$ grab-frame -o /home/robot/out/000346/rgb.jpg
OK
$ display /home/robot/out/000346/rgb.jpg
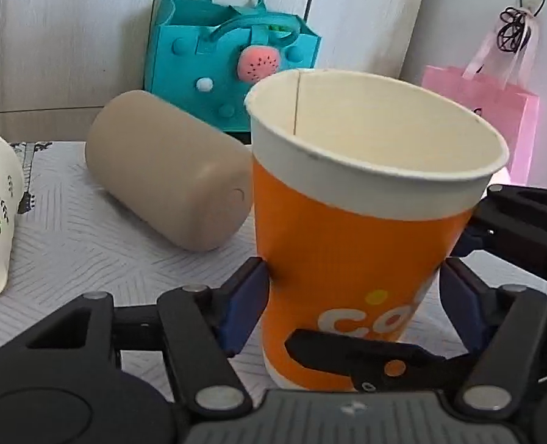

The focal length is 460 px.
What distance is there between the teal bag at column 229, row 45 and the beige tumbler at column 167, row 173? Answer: ~0.517 metres
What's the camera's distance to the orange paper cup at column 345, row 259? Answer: ~0.129 metres
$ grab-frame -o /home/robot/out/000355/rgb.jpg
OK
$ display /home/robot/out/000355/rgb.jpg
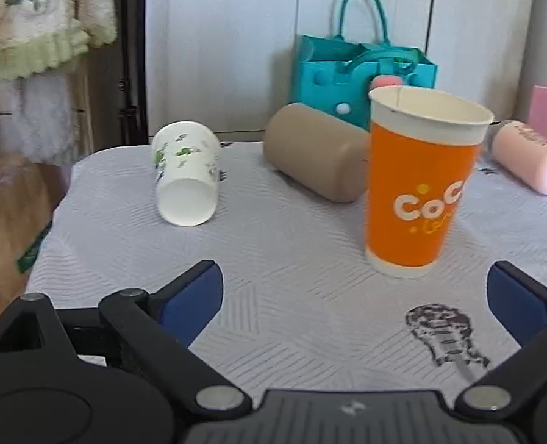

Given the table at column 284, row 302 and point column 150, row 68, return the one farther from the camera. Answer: point column 150, row 68
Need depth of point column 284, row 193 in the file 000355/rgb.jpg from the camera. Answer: ~0.457 metres
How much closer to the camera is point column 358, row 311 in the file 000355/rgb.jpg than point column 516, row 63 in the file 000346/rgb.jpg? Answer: 0.500 metres
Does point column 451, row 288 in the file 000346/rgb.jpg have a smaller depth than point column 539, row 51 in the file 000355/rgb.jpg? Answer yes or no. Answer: yes
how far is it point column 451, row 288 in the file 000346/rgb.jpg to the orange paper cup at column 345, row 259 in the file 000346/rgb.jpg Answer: ~0.034 metres
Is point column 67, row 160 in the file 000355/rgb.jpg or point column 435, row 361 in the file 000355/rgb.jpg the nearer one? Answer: point column 435, row 361 in the file 000355/rgb.jpg
